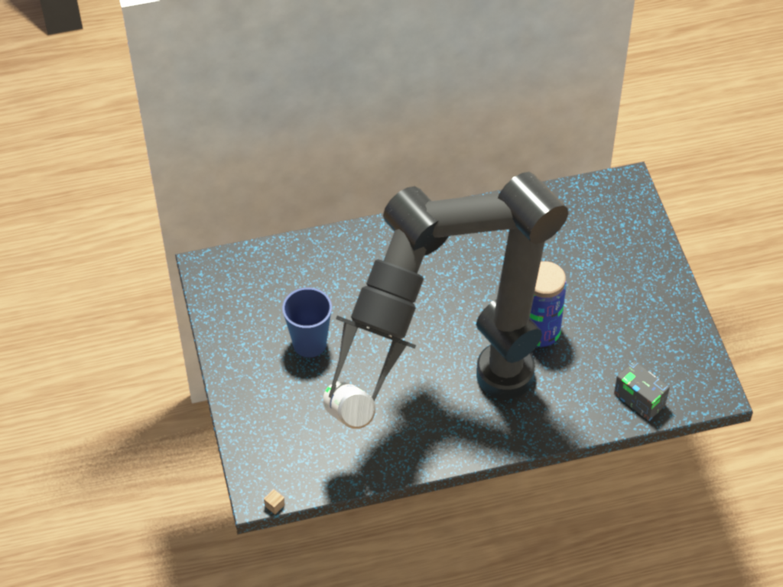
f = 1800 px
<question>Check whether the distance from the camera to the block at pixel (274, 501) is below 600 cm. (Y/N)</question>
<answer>Y</answer>
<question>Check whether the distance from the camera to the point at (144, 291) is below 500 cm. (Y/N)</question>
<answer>Y</answer>
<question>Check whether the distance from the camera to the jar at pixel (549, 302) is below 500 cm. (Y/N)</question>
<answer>Y</answer>
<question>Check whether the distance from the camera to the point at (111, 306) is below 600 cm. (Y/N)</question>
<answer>Y</answer>
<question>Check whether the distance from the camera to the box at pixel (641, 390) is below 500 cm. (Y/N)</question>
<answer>Y</answer>
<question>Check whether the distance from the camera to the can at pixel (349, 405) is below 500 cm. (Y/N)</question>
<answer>Y</answer>
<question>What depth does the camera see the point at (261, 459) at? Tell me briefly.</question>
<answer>269 cm.</answer>
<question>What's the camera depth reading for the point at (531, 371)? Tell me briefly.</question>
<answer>Maybe 274 cm.</answer>
